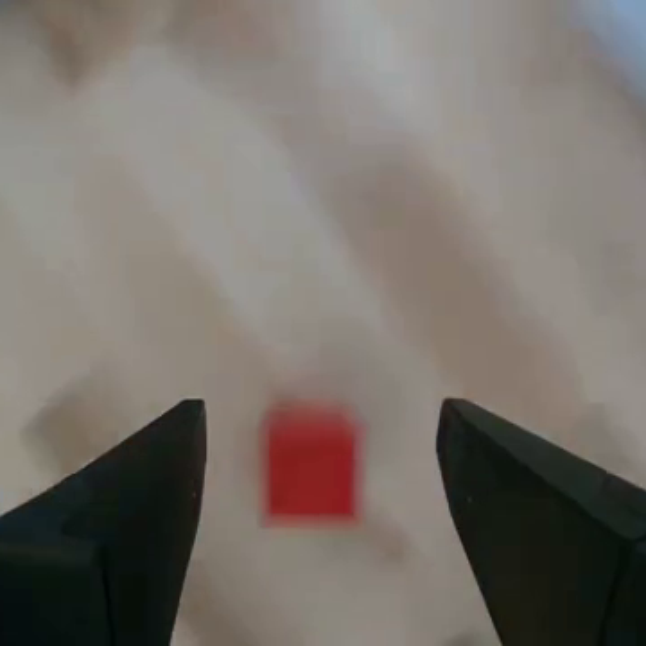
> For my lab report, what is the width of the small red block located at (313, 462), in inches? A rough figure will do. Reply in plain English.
Edge to edge, the small red block located at (313, 462) spans 1 in.
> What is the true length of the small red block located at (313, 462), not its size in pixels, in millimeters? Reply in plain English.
Measured along its longest side, the small red block located at (313, 462) is about 41 mm.
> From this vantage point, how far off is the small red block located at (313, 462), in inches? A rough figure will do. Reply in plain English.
From the lens, the small red block located at (313, 462) is about 7 in away.
